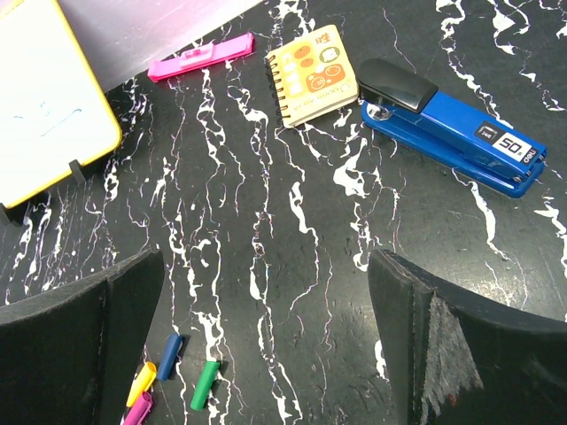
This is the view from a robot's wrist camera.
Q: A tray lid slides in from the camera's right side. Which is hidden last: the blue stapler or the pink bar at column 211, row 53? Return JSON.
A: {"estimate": "the pink bar"}
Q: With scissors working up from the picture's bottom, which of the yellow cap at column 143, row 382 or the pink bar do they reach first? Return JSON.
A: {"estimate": "the yellow cap"}
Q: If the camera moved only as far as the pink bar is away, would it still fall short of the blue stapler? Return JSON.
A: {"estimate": "no"}
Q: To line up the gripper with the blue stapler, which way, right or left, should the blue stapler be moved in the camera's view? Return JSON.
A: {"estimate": "left"}
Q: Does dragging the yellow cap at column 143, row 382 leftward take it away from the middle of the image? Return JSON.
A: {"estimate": "yes"}
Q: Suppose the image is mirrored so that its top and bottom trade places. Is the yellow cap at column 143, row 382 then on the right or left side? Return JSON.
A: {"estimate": "left"}
